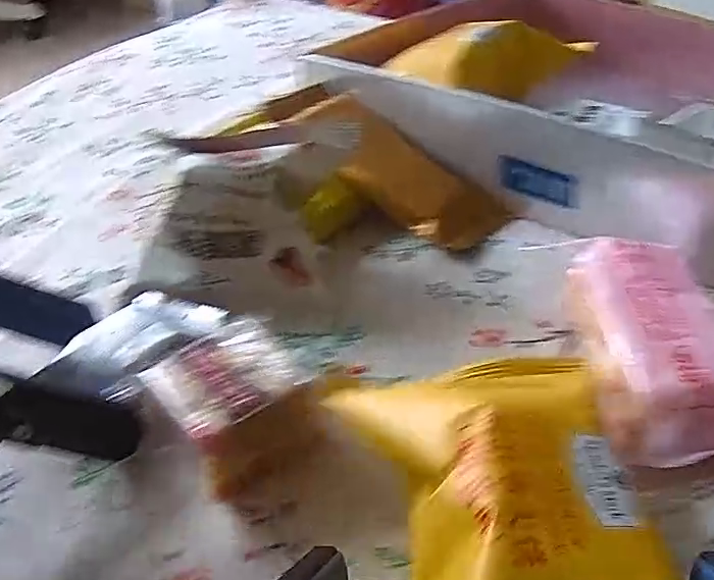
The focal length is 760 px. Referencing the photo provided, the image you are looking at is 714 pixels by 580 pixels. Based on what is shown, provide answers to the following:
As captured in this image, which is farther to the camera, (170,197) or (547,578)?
(170,197)

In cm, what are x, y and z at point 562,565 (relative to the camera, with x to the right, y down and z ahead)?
(3.2, 4.5, 11.4)

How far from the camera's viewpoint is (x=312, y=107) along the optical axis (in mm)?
310

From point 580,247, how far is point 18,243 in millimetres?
242

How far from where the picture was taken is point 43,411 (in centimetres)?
17.8

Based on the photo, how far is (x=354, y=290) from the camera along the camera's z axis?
25.9cm

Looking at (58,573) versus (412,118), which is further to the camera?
(412,118)

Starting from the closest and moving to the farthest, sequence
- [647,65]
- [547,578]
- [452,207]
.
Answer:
[547,578] → [452,207] → [647,65]

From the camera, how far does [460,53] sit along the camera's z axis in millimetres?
329

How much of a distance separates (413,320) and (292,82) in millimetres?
248

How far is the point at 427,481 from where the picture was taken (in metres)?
0.146

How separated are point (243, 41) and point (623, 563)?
0.487m

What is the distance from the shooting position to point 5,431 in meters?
0.168

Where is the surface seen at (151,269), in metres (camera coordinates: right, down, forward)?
(-0.070, -0.008, 0.252)

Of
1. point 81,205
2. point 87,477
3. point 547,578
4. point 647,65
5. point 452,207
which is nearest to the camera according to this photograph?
point 547,578

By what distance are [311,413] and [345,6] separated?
4.742 feet

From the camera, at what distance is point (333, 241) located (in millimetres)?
287

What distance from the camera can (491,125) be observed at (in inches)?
10.95

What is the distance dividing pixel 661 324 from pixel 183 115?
0.310 metres

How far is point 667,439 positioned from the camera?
0.168m

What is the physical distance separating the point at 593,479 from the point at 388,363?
0.335 ft

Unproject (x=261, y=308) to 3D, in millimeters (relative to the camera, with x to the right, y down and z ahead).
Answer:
(-31, 6, 245)

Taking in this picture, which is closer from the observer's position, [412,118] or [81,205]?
[412,118]
